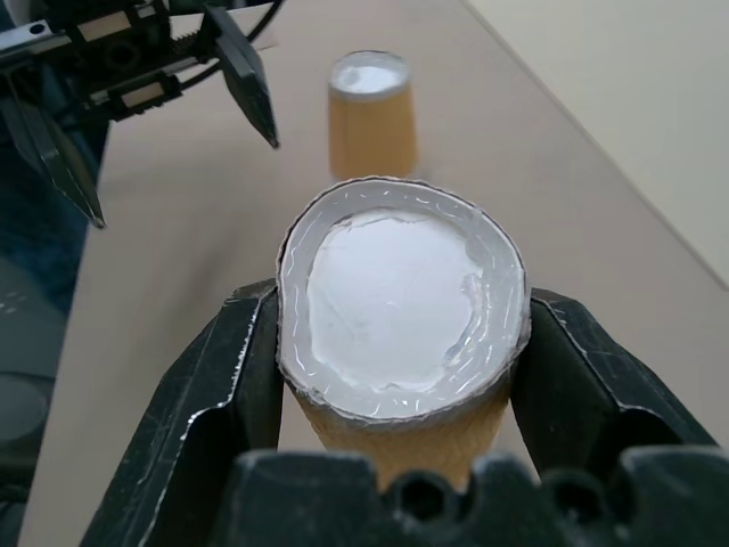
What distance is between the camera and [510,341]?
3.15 inches

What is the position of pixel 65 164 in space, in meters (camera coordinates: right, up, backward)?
(-0.105, 0.039, -0.159)

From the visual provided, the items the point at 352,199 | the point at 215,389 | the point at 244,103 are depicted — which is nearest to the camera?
the point at 215,389

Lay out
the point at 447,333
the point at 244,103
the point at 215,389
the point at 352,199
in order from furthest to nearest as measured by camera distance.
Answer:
the point at 244,103
the point at 352,199
the point at 447,333
the point at 215,389

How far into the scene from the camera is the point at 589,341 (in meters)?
0.069

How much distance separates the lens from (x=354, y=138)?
28.4cm

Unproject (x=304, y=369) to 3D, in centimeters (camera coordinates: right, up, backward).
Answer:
(-1.0, -1.7, -8.1)

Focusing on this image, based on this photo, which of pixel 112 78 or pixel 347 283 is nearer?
pixel 347 283

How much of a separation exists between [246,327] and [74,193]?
0.123 metres

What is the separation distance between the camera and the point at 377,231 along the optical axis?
0.334ft

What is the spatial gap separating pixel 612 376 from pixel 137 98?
0.225m

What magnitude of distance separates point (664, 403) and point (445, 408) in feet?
0.100

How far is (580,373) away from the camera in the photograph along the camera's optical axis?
2.59 inches

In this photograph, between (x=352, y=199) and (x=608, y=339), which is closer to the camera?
(x=608, y=339)

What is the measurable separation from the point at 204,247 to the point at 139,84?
0.121 metres

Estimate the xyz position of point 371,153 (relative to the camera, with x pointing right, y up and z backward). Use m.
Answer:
(0.008, 0.077, -0.289)

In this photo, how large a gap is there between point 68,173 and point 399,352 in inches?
5.61

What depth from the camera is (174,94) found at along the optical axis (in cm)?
22.0

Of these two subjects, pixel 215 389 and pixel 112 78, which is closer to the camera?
pixel 215 389

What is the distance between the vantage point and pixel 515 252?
0.092 metres

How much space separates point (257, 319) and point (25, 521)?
0.713 ft

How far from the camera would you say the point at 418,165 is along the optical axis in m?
0.344

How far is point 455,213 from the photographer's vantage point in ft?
0.333
